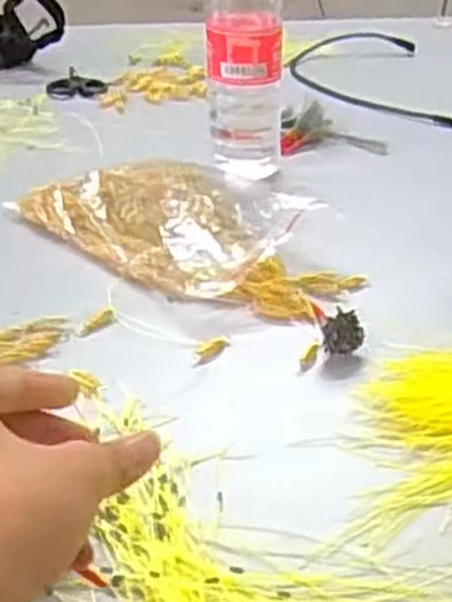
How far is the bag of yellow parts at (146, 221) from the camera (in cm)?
63.7
